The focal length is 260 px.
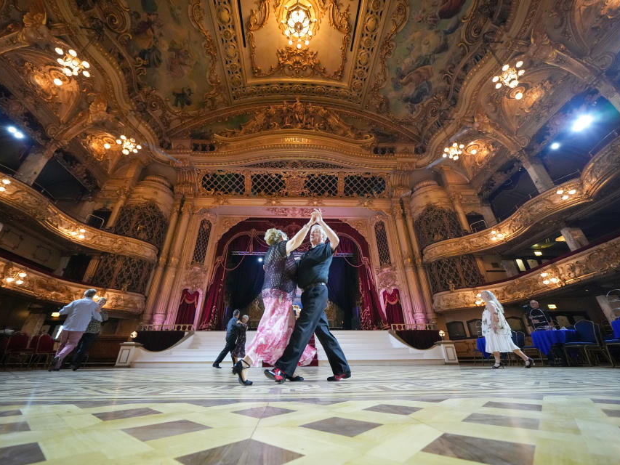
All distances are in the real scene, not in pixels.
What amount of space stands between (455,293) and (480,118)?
20.1ft

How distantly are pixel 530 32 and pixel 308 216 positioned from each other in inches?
349

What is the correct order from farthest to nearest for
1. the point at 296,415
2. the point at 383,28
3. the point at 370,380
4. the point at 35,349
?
the point at 383,28 → the point at 35,349 → the point at 370,380 → the point at 296,415

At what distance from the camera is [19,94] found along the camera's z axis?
298 inches

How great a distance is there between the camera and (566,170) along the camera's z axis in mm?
9642

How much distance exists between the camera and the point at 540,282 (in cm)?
731

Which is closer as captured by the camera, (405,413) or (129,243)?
(405,413)

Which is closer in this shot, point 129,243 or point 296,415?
point 296,415

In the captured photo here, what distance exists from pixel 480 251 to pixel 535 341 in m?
4.19

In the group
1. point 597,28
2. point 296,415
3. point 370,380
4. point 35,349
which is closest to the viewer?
point 296,415

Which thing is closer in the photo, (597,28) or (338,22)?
(597,28)

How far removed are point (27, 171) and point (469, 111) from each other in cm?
1438

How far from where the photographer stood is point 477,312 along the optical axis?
857 cm

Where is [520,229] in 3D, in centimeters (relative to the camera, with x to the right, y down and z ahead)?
(666, -8, 811)

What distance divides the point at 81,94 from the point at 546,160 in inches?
621

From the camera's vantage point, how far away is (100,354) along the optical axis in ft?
21.2

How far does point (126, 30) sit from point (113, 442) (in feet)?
41.0

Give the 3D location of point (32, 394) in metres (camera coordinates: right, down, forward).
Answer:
(-1.33, 0.78, 1.22)

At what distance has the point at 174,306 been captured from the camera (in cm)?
842

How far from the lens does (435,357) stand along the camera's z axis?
6238 millimetres

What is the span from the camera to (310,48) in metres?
10.8

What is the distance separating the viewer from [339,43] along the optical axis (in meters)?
10.5

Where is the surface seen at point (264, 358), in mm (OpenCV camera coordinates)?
(-366, 1025, 2081)
